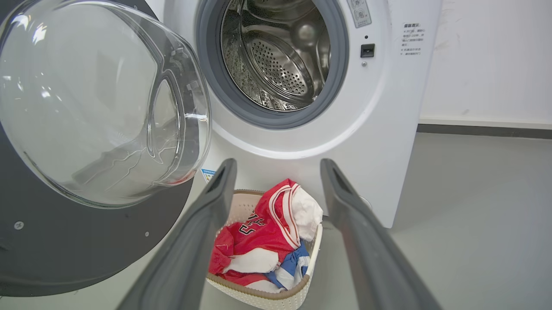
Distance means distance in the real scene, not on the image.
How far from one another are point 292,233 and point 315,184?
143 millimetres

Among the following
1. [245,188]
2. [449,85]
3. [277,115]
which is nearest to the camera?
[277,115]

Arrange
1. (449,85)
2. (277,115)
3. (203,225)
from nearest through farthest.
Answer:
(203,225)
(277,115)
(449,85)

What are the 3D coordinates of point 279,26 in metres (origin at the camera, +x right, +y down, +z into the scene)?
(0.018, -0.451, 0.748)

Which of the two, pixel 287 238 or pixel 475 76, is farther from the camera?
pixel 475 76

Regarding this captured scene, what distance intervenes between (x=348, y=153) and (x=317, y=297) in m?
0.345

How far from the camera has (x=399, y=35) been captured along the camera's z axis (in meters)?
0.324

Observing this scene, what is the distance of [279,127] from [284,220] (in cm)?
24.3

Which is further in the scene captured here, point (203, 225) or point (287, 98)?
point (287, 98)

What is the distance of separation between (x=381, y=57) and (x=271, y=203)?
0.407 m

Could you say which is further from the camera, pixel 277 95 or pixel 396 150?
pixel 277 95

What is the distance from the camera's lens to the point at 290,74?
0.830 metres

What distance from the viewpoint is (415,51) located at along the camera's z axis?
0.327 m

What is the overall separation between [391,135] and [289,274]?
372 mm

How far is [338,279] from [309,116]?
0.405 metres

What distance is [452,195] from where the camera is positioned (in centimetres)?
66.3

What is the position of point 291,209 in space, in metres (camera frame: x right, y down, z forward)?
(0.045, 0.143, 0.544)

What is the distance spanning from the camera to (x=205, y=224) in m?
0.075

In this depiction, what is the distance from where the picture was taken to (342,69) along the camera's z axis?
402 millimetres

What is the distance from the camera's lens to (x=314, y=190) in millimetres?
586

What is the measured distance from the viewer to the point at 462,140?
0.869 meters

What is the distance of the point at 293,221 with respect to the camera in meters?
0.553

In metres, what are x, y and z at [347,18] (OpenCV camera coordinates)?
(0.124, -0.228, 0.353)
